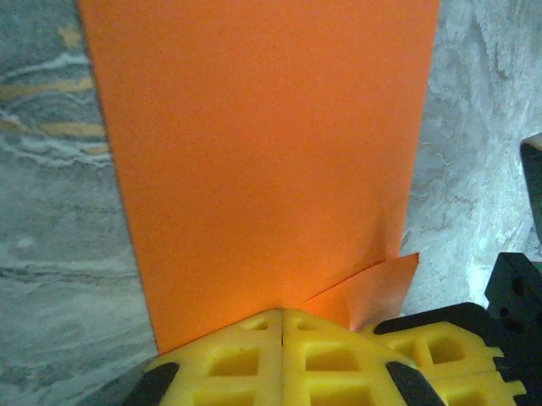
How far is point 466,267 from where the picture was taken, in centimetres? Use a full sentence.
Point 466,267 sits 25.4 cm from the camera.
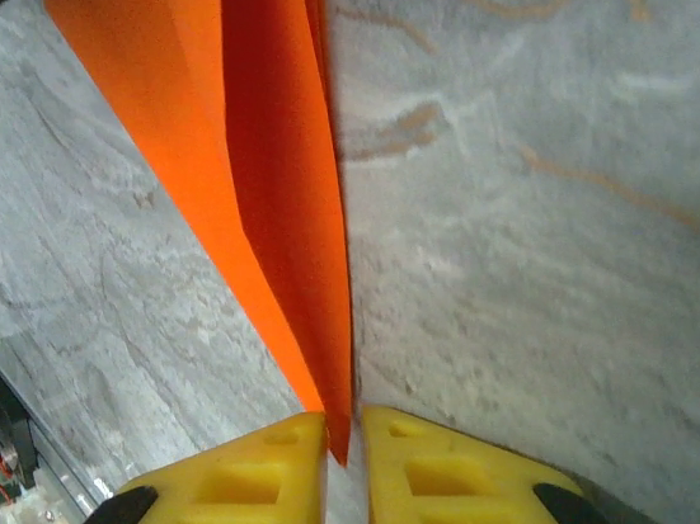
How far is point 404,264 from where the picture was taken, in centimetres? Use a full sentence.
Point 404,264 sits 7.9 cm from the camera.
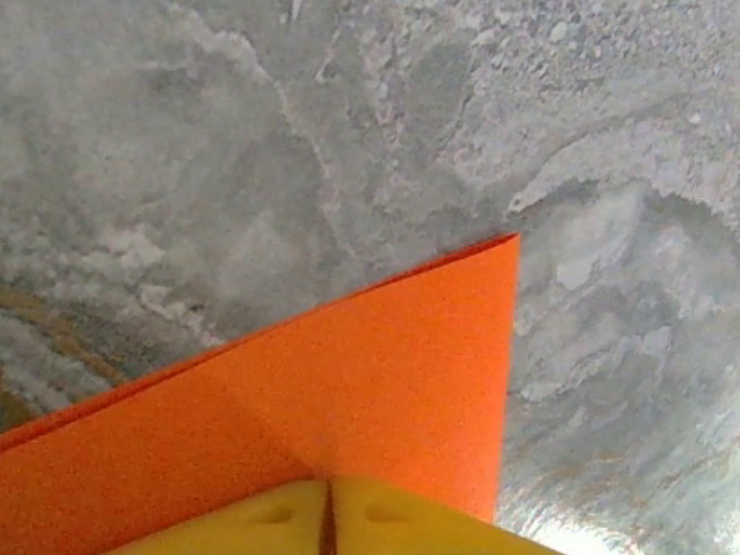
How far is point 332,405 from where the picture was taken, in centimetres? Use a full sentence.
Point 332,405 sits 8.7 cm from the camera.
